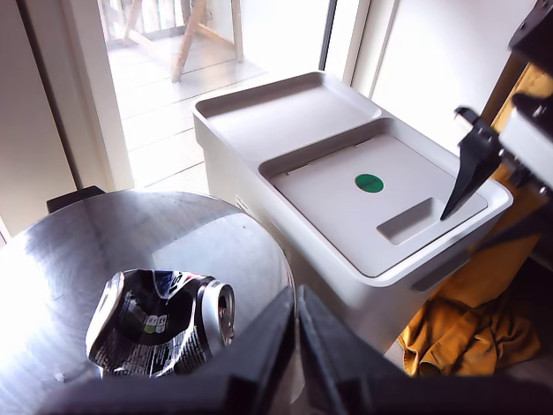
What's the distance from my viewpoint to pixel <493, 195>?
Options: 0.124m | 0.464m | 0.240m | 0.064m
0.464m
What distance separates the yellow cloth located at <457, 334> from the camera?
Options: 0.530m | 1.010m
1.010m
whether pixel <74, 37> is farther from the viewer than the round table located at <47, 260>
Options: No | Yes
Yes
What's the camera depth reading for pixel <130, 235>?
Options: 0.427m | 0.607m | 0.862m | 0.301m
0.427m
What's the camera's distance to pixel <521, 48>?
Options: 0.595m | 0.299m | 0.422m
0.299m
